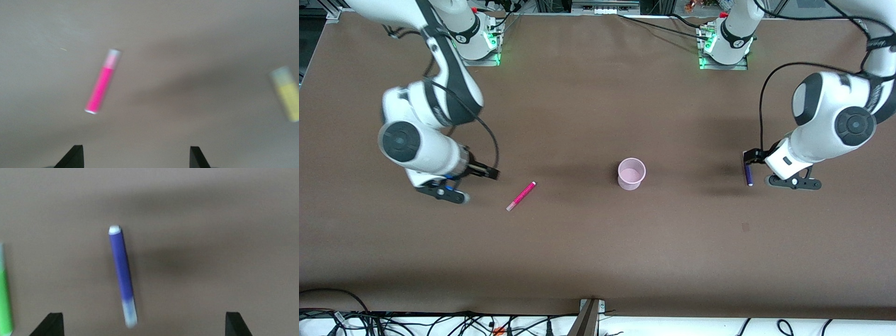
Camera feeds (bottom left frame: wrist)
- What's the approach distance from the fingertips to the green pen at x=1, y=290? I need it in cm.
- approx. 18.6 centimeters
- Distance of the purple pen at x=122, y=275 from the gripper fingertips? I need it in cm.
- approx. 18.5 centimeters
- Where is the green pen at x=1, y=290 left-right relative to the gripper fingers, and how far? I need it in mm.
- left by 200 millimeters
